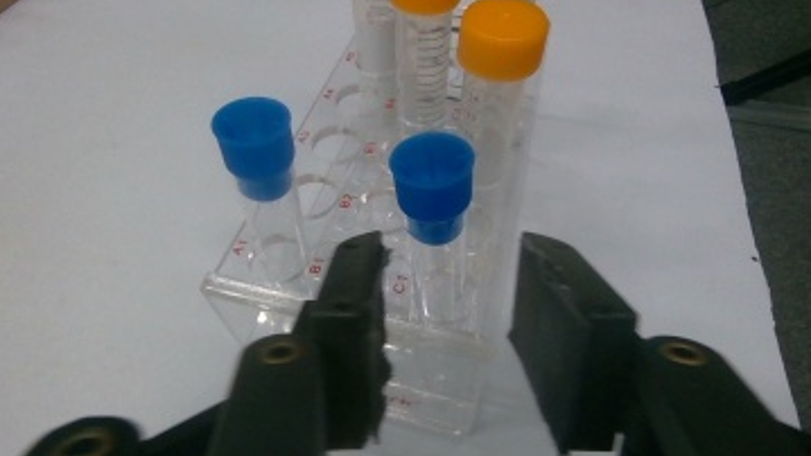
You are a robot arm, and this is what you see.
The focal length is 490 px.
### What's the span of the blue cap at (254, 118) along its longest direction?
2.2 cm.

### I'm about to grab the blue cap at (254, 118). How wide is it?
1.4 cm.

### Find the depth of the blue cap at (254, 118).
10.4 cm.

